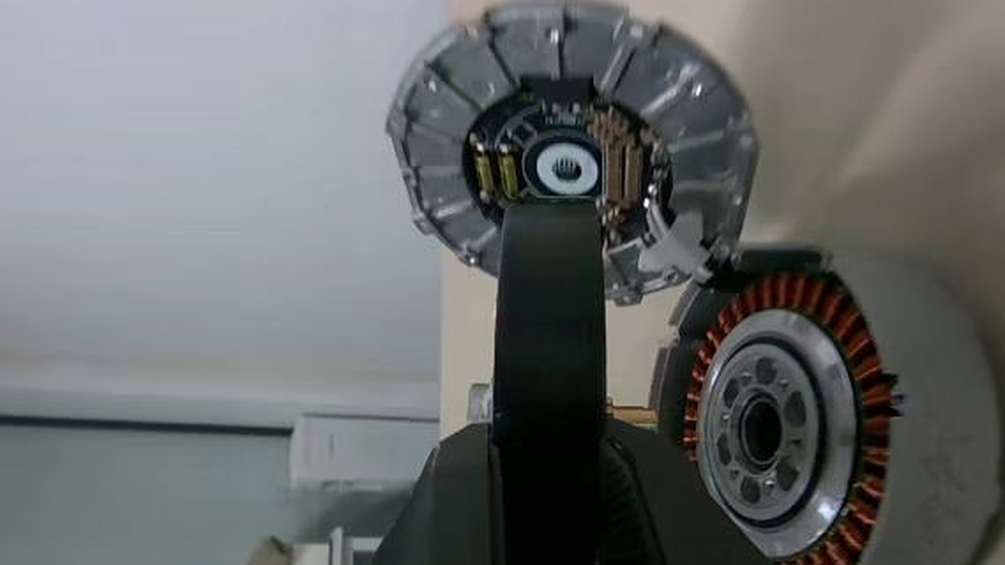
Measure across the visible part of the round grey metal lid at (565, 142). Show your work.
Actual size: about 8.7 cm
Endpoints: (392, 103), (750, 184)
Size in the image = sqrt((750 - 392)^2 + (184 - 103)^2) = 367 px
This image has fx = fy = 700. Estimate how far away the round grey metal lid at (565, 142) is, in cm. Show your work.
Distance = focal length * actual size / size in the image = 700 * 8.7 / 367 = 16.6 cm
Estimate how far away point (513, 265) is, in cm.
9.7
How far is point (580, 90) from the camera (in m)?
0.158
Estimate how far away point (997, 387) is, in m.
0.134
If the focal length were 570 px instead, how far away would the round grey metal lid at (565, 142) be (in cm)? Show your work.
Distance = focal length * actual size / size in the image = 570 * 8.7 / 367 = 13.5 cm
